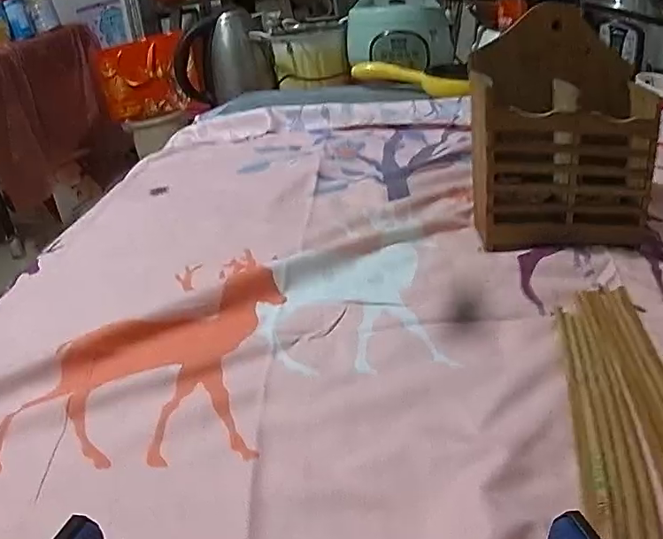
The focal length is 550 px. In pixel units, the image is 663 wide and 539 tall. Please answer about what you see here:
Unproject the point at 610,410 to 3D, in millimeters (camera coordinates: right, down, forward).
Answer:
(156, 73, 267)

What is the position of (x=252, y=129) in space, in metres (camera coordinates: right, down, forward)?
(-0.113, -0.206, 0.774)

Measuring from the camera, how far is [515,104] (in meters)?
0.414

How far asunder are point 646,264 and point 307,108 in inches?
20.53

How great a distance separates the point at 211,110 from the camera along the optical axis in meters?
1.153

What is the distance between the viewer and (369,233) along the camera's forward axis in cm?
44.7

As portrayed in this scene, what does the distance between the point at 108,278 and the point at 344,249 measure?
0.672 feet

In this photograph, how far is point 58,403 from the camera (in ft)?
1.018

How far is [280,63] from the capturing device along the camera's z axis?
110.6 centimetres

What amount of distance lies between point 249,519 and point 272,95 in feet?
3.020

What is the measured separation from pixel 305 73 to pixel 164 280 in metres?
0.768

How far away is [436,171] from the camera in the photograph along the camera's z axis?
1.869ft

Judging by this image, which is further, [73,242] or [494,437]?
[73,242]

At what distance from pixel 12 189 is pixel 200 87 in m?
0.912

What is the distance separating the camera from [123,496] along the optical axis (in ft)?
0.811

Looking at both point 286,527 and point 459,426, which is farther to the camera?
point 459,426

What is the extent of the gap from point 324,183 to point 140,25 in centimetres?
223.3

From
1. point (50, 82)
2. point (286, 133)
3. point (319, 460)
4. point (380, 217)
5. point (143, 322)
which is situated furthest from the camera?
point (50, 82)

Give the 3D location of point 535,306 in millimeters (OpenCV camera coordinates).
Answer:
(140, 22, 356)

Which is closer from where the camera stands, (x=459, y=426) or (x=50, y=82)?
(x=459, y=426)

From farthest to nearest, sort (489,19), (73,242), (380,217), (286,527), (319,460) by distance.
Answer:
(489,19), (73,242), (380,217), (319,460), (286,527)

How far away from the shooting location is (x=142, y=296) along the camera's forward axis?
16.24 inches

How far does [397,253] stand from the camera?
0.428 m
